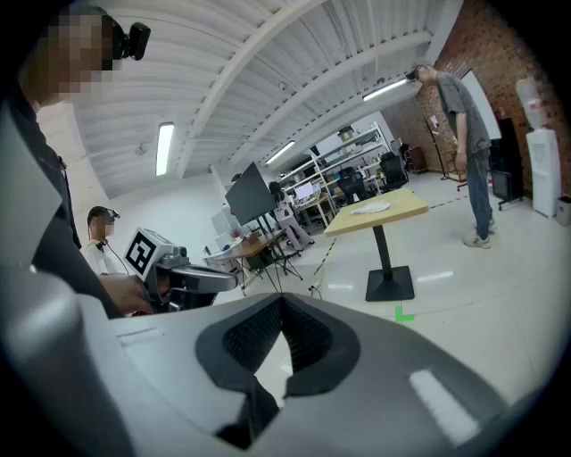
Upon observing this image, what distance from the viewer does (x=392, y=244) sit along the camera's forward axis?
1.449 m

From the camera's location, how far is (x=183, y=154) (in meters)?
2.148

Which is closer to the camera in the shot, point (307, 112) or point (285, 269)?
point (285, 269)

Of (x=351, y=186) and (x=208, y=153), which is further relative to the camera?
(x=208, y=153)

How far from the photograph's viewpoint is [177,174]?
2.634m

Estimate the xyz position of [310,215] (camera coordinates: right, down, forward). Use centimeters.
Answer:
(89.0, -36.5, 463.6)

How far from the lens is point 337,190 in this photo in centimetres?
351.5

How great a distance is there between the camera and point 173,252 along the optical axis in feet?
0.673

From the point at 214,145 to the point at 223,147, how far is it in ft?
1.030

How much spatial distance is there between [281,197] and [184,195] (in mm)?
2310

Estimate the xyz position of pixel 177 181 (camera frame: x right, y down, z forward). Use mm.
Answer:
(-2556, -1057, 2621)

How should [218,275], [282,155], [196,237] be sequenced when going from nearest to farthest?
1. [218,275]
2. [196,237]
3. [282,155]

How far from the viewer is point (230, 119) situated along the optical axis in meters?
2.049

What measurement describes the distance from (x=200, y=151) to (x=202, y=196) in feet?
3.544

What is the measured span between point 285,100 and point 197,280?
327.4 cm

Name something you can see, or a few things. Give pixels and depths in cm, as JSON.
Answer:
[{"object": "bag", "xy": [370, 207], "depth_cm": 76.1}]

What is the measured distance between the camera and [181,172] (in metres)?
2.502

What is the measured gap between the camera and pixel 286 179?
187.95 inches
